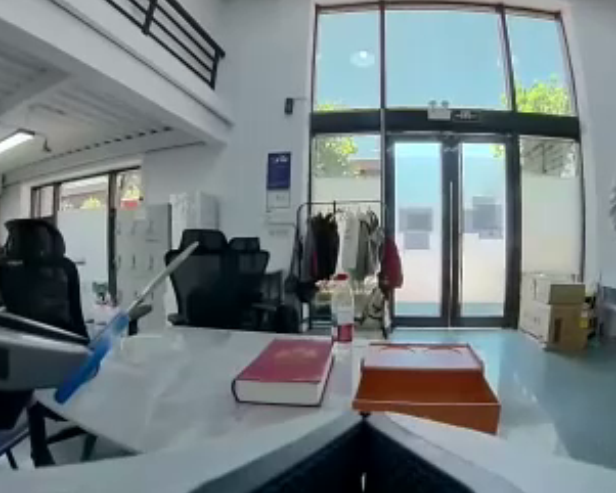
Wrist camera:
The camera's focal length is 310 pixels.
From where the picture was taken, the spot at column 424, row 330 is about 3.32 m away.
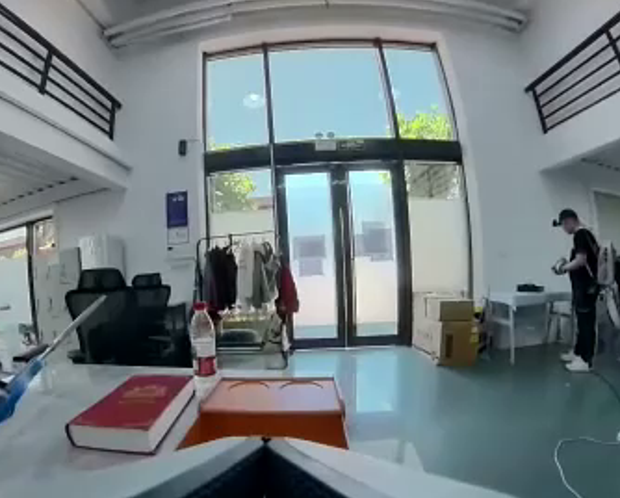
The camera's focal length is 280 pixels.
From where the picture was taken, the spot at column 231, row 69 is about 3.78 m away.
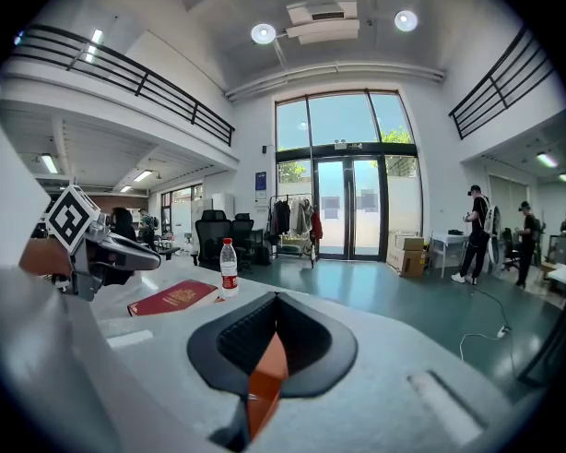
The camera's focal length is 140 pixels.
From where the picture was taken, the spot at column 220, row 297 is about 0.47 m away.
